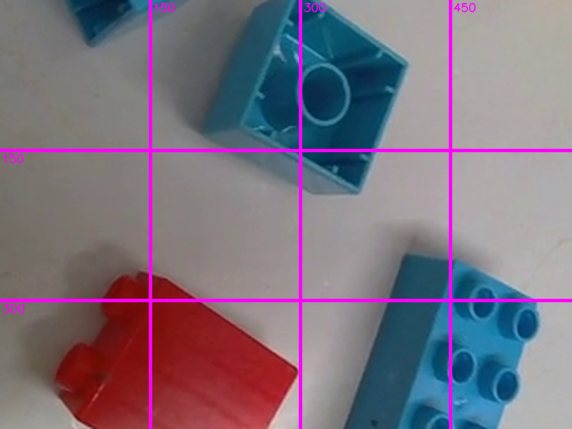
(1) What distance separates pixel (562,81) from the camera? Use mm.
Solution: About 209 millimeters.
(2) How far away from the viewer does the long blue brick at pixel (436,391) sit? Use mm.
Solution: That's 164 millimeters.
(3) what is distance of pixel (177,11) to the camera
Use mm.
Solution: About 149 millimeters from the camera.
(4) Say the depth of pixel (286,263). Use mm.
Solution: 164 millimeters or so.
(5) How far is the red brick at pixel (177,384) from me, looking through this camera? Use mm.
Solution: That's 134 millimeters.
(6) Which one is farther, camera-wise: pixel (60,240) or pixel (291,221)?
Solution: Pixel (291,221) is the farther one.
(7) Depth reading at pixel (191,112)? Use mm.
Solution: The depth is 151 millimeters.
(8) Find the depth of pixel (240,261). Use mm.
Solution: I'd estimate 157 millimeters.
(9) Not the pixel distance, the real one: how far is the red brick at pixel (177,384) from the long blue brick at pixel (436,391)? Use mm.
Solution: 65 millimeters
